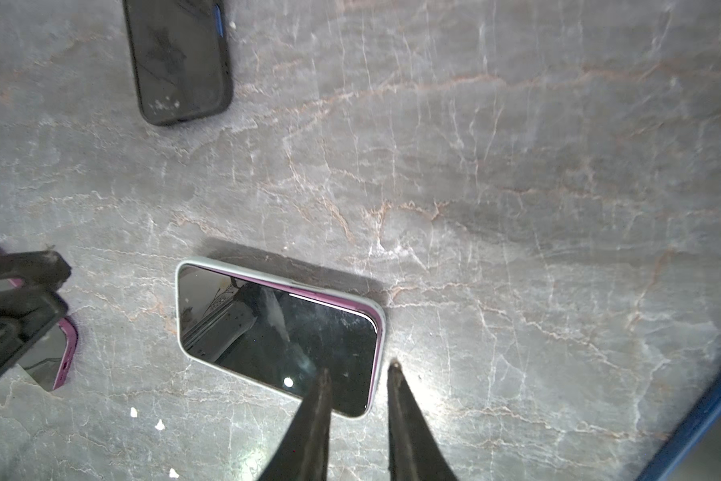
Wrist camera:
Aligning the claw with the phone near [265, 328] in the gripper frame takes 0.06 m to the left and 0.05 m down.
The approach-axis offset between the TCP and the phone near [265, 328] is 0.07 m.
